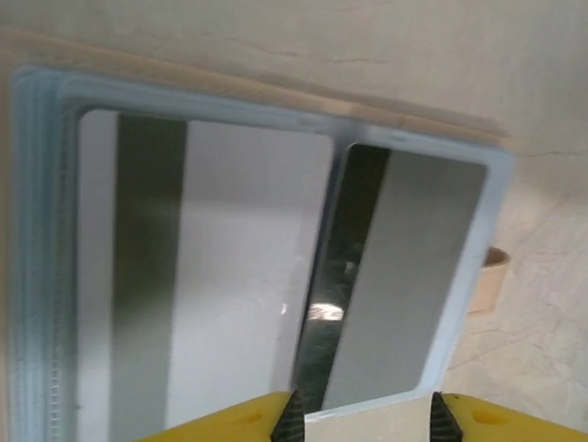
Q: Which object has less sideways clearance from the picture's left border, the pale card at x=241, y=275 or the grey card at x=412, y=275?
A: The pale card
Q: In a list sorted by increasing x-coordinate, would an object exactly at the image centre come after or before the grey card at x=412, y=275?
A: Before
